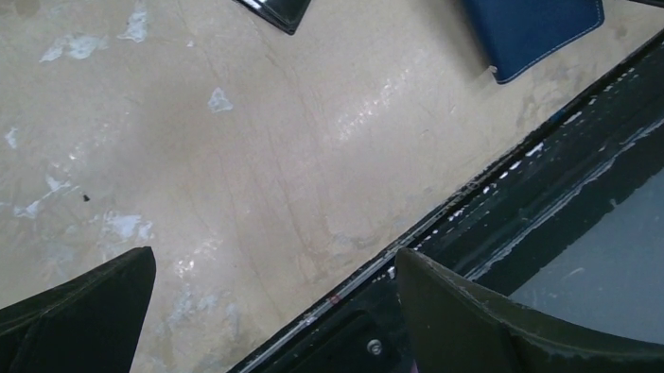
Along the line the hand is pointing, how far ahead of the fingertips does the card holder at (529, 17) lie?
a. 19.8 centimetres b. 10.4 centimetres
a
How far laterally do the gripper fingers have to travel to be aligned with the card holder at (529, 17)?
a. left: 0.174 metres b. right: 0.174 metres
b
